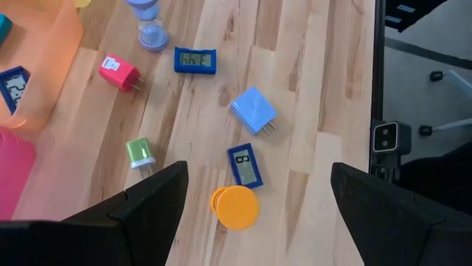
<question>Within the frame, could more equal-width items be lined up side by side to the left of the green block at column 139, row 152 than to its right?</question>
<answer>No.</answer>
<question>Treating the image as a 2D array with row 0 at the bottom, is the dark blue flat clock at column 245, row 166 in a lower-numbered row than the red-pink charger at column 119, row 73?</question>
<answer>Yes.</answer>
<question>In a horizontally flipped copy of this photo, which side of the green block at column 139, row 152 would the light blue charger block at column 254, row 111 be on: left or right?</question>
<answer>Left.</answer>
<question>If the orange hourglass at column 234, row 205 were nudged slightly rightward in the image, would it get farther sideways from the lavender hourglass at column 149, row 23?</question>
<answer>Yes.</answer>
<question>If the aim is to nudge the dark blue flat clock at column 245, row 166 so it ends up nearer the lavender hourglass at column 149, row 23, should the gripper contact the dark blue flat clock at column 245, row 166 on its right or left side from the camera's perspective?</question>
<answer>Right.</answer>
